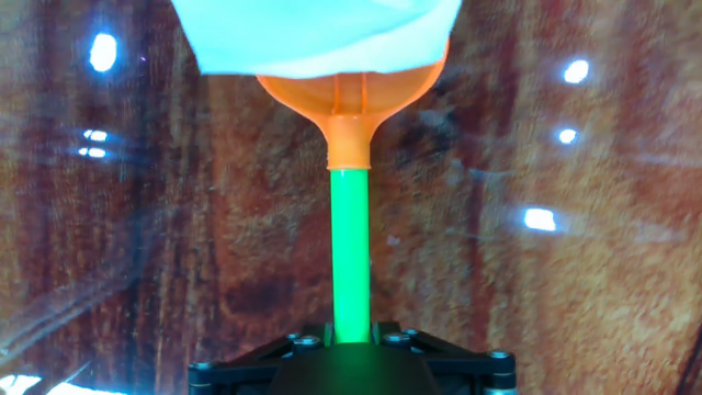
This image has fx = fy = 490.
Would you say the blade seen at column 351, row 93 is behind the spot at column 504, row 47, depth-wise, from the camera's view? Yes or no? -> No
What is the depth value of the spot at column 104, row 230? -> 35.6cm
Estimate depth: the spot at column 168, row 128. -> 33.4cm
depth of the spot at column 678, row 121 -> 29.9cm
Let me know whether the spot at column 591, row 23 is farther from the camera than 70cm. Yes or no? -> No
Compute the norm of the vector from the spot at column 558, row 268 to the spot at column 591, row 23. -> 15.2cm
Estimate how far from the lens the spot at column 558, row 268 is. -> 32.7cm
